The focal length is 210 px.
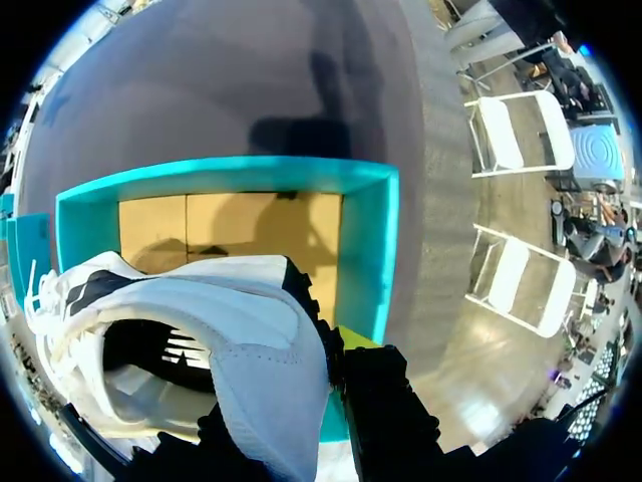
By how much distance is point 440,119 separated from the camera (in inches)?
10.64

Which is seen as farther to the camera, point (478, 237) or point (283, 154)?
point (478, 237)

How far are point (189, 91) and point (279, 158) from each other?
0.270m

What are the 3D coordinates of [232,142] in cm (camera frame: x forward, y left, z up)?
(24.1, 11.6, 13.8)

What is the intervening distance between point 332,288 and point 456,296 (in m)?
0.239

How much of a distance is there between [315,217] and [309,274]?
0.074 meters

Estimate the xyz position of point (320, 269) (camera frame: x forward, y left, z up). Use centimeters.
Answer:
(27.5, -0.2, -3.1)

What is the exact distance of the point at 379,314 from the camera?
0.495ft

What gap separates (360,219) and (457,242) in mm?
225

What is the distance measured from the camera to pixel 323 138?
255 millimetres

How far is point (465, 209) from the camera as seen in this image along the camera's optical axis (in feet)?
0.980

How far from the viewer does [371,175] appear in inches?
5.26

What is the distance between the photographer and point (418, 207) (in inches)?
11.24

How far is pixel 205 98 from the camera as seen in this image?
223 millimetres

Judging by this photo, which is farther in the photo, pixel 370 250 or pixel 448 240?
pixel 448 240

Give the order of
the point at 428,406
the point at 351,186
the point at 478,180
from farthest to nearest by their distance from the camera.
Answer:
the point at 428,406 > the point at 478,180 > the point at 351,186

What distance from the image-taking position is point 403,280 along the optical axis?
0.982 ft

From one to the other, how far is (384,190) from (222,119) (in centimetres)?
24.4

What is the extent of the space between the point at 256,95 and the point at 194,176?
0.187 m

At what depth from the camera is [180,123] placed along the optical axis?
223 mm

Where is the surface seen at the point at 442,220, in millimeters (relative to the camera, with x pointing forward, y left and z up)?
(294, -196, 41)

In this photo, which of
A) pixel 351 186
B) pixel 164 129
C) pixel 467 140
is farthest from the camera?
pixel 467 140

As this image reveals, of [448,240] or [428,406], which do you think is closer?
[448,240]
